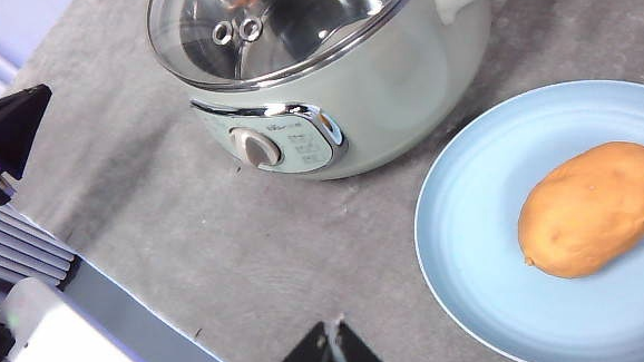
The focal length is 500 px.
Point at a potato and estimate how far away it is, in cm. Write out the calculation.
Pixel: (591, 211)
Edges: (566, 162), (625, 251)
Size in the image = sqrt((625 - 566)^2 + (251 - 162)^2) = 107 px
True size: about 6.0 cm
Distance = focal length * true size / size in the image = 500 * 6.0 / 107 = 28.0 cm
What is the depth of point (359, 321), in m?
0.37
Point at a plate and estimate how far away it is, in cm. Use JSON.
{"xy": [607, 322], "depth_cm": 30.3}
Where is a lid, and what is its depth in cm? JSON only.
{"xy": [226, 30], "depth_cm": 42.3}
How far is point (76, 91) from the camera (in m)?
0.65
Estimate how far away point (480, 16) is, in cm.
34.7
